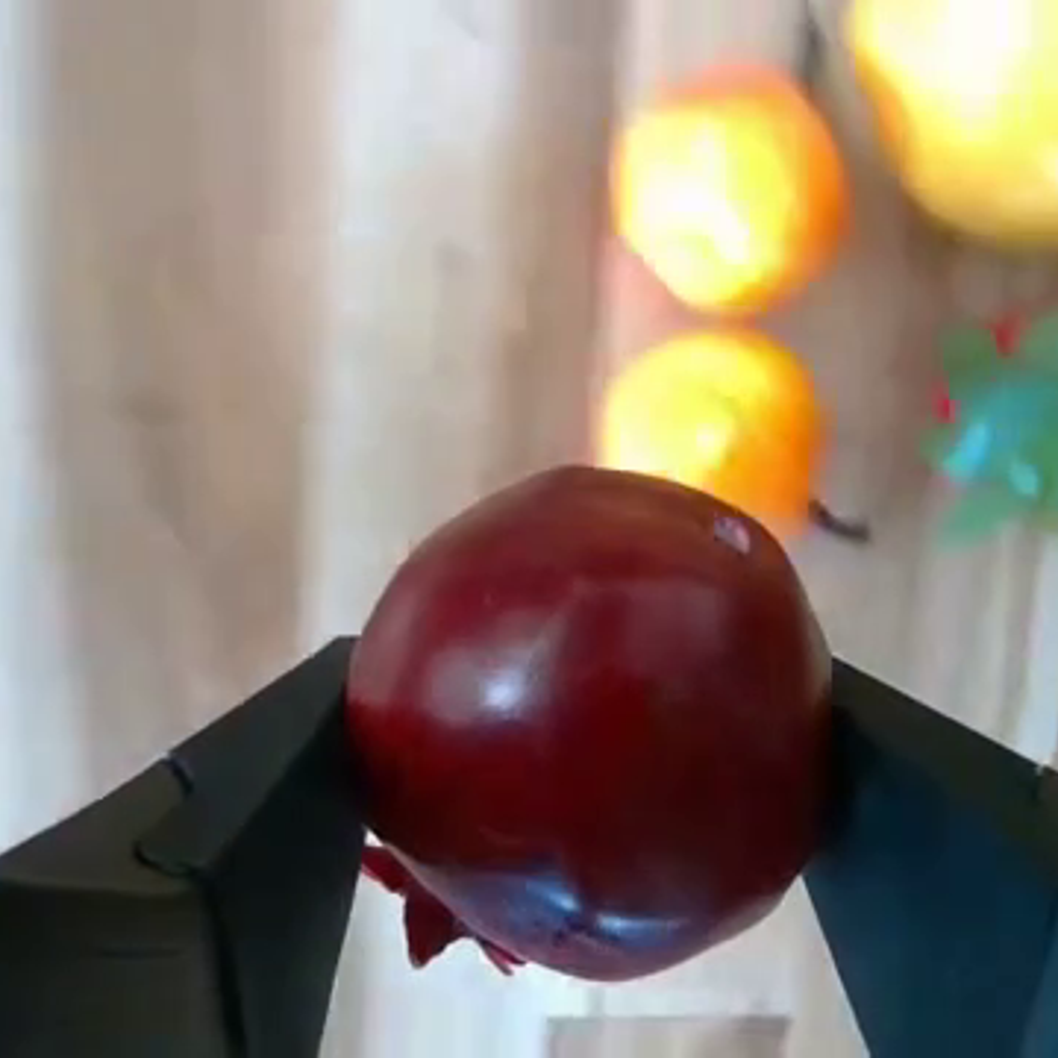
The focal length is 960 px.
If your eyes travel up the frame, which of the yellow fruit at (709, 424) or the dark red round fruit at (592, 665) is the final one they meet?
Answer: the yellow fruit
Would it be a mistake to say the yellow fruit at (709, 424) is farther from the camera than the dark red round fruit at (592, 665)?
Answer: no
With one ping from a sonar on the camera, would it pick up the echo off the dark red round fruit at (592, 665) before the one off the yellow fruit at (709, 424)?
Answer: yes
